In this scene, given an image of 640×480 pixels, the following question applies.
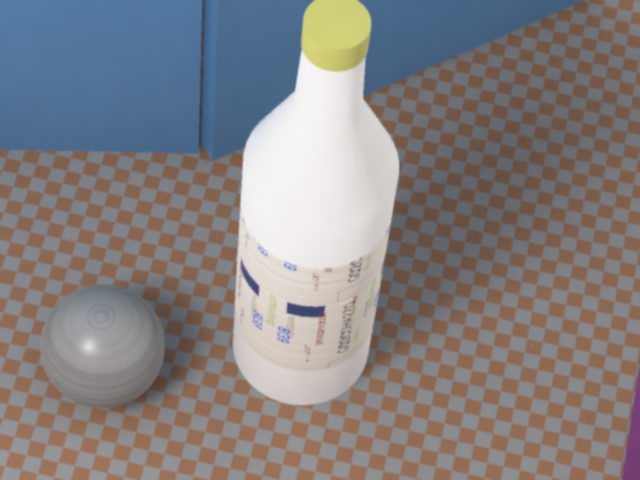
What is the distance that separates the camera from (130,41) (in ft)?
3.888

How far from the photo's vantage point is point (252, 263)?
110.0 cm

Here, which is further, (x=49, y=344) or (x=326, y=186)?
(x=49, y=344)

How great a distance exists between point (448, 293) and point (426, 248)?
1.25 inches

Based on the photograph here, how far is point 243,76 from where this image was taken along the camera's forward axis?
1.217 m

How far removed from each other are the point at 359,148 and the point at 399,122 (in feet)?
0.926

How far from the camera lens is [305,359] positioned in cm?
115.5

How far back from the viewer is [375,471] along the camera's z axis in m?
1.183

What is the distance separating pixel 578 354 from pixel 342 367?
0.469ft

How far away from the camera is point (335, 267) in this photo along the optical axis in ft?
3.523

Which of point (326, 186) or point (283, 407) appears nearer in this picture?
point (326, 186)

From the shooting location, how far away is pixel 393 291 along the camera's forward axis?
124.1cm

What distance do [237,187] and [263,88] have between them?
0.066m

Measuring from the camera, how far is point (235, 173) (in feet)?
4.186

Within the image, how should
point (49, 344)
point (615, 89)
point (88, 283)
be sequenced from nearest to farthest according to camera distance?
point (49, 344) < point (88, 283) < point (615, 89)

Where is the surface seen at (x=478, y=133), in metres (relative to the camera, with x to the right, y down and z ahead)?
(0.094, -0.063, 1.301)

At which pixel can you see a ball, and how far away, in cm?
(102,346), 114.1 cm

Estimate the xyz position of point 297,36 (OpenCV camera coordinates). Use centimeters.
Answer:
(-1.3, -11.3, 121.3)
